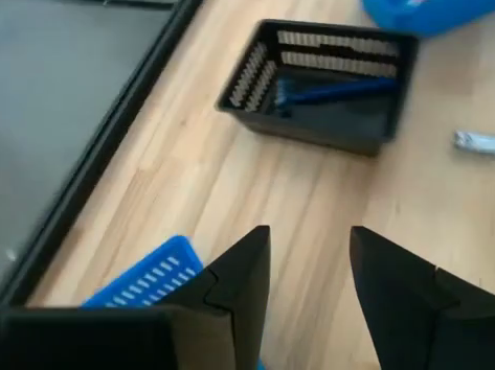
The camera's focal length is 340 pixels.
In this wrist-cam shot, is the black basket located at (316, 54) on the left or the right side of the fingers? right
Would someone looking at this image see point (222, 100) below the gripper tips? no
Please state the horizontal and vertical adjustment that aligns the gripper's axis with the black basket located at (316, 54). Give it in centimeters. 2.4 cm right and 6.2 cm up
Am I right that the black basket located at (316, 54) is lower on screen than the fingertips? no
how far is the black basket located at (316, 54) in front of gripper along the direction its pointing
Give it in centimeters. 26.3 cm
